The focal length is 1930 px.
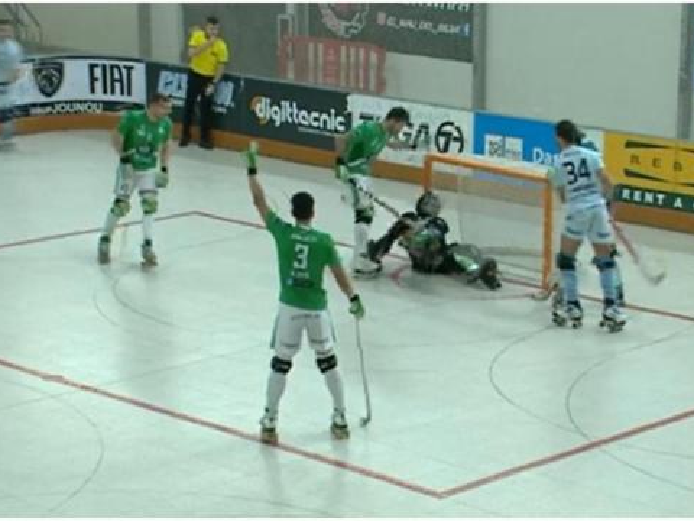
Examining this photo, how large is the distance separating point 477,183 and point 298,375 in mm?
4978

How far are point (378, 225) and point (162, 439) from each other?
28.3 feet

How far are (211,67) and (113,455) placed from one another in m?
13.9

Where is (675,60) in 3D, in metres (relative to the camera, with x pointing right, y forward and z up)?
(4.42, 25.93, 2.69)

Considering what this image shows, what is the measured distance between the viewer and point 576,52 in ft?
89.0

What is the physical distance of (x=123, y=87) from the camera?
2883 cm

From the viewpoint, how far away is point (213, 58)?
89.7 ft

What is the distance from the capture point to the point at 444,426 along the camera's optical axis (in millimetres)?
14924

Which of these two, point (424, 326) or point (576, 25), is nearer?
point (424, 326)

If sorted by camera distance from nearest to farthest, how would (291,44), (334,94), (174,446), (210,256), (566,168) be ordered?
1. (174,446)
2. (566,168)
3. (210,256)
4. (334,94)
5. (291,44)

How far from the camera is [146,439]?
14.5 m

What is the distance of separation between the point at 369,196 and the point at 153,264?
2.46 m

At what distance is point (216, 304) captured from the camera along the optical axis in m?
18.8

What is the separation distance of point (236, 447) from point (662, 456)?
124 inches

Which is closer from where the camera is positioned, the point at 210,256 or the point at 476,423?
the point at 476,423

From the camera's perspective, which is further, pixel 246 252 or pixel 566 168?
pixel 246 252

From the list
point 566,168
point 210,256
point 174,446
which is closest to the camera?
point 174,446

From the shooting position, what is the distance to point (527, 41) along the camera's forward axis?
2775cm

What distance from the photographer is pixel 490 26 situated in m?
28.2

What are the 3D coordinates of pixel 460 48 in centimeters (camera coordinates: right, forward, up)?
(169, 2880, 316)

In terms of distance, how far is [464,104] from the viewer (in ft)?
94.3

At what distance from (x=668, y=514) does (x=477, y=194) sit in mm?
8044

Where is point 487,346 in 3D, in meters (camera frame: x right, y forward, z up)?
(1.26, 17.27, -0.77)
